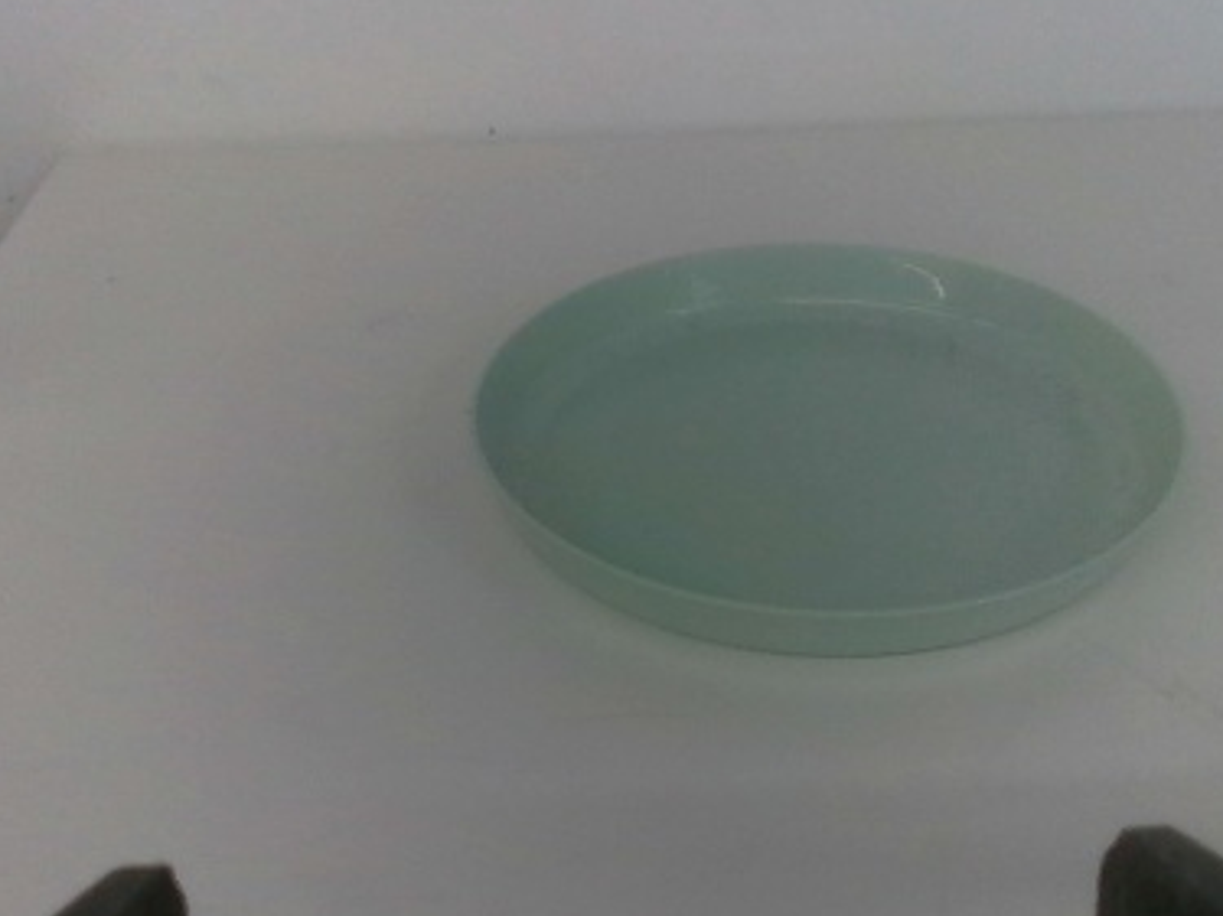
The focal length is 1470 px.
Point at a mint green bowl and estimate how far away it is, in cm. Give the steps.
Location: (826, 441)
Opposite edges: (484, 449), (1178, 449)
Size in pixels = 1178 − 484 = 694 px
Real size ≈ 18.4 cm
Distance from the camera = focal length × real size / size in pixels = 1470 × 18.4 / 694 = 39.0 cm
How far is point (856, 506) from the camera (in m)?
0.389
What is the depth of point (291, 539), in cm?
38.9
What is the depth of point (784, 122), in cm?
60.4
